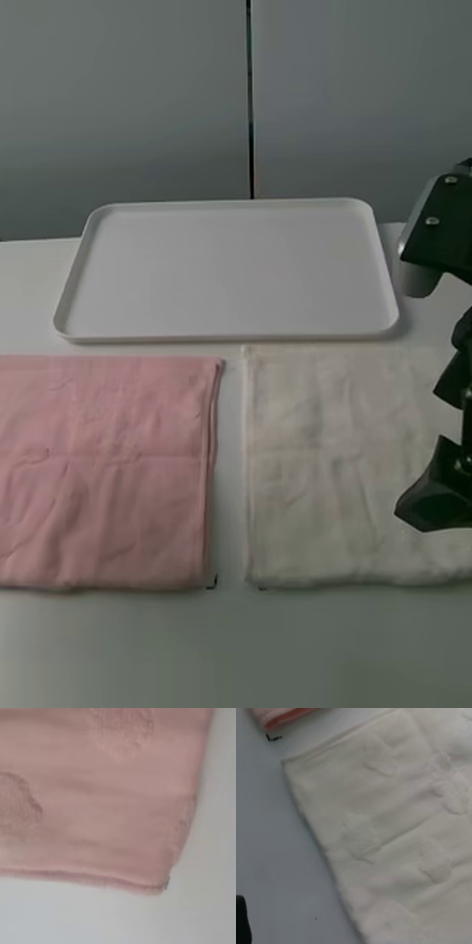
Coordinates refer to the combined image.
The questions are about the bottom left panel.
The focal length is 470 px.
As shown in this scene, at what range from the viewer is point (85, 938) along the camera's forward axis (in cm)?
23.7

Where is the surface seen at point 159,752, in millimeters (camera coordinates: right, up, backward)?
(17, 31, -199)

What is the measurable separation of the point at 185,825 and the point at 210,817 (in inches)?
0.45

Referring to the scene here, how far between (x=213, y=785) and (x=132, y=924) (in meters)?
0.080

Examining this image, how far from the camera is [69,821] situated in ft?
0.695

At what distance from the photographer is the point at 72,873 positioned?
0.222m

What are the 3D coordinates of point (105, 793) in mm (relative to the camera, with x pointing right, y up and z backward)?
(-6, 14, -206)

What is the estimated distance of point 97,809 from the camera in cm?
20.9

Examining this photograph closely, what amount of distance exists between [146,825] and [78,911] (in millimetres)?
56

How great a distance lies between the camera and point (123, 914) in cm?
23.1

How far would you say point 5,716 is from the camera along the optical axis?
0.194 meters

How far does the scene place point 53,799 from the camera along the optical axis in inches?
8.17

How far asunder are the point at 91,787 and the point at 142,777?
0.074ft

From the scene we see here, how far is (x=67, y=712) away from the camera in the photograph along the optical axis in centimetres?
19.3

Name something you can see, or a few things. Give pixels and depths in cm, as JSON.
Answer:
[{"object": "pink towel", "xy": [36, 750], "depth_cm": 19.9}]
